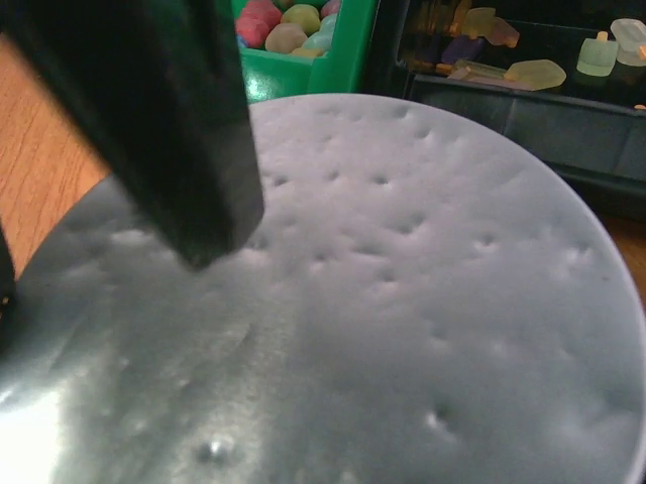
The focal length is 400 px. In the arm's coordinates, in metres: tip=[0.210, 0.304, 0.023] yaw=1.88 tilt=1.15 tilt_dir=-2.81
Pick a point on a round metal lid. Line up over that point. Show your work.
Round metal lid: at (425, 318)
Where the gripper would land: (327, 381)
Error right in the image ≈ 0.015 m
Error up in the image ≈ -0.011 m (measured in the arm's xy plane; from this camera angle, the point appears above the landing spot)
Image right, in the arm's axes = (cos(yaw), sin(yaw)) = (cos(1.88), sin(1.88)) = (-0.304, 0.953)
Image up, in the arm's axes = (-sin(yaw), cos(yaw)) = (-0.953, -0.304)
Move = error right * image right + error up * image up = 0.015 * (-0.304, 0.953) + (-0.011) * (-0.953, -0.304) = (0.006, 0.018) m
Goal = tip + move = (0.210, 0.304) + (0.006, 0.018) = (0.216, 0.322) m
Length of the move = sqrt(0.006^2 + 0.018^2) = 0.019 m
Lined up already (within 0.02 m)? 0.019 < 0.02, so yes
